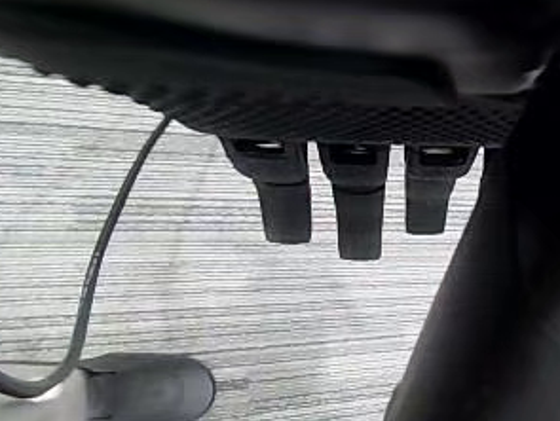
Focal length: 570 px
Query: From the camera, how far is the spot at (202, 266) in cm?
Result: 60.7 centimetres
Query: What's the depth of the spot at (213, 399) in this frame in cm?
Result: 57.6 centimetres
Query: What distance separates the spot at (287, 181) from the camera in cm?
Result: 13.8 centimetres
Query: Let me know the depth of the spot at (270, 313). (Unit: cm)
Result: 61.4 centimetres
Query: How far from the camera would you say the spot at (166, 23) is in cm?
Result: 6.8 centimetres
Query: Guess how far the spot at (492, 95) is from the lens. (Unit: cm)
Result: 7.4 centimetres
Query: Tell me the distance from the viewpoint to the spot at (401, 61). (Unit: cm)
Result: 6.8 centimetres
